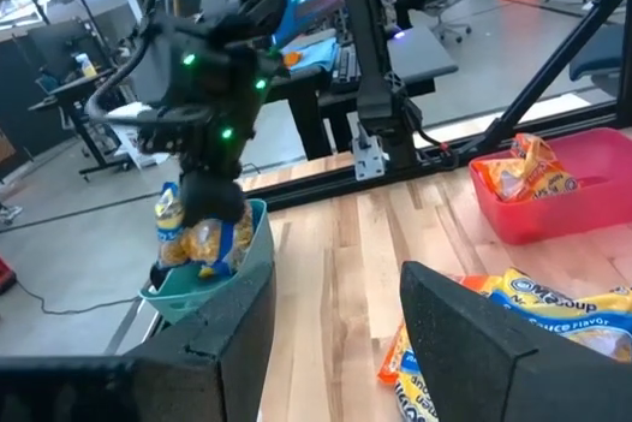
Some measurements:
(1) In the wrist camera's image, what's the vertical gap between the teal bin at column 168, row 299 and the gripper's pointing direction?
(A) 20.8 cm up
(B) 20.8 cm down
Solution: (B) 20.8 cm down
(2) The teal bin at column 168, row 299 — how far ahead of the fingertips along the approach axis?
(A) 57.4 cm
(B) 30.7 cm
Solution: (B) 30.7 cm
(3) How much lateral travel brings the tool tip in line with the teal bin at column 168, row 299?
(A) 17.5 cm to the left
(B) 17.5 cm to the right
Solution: (A) 17.5 cm to the left
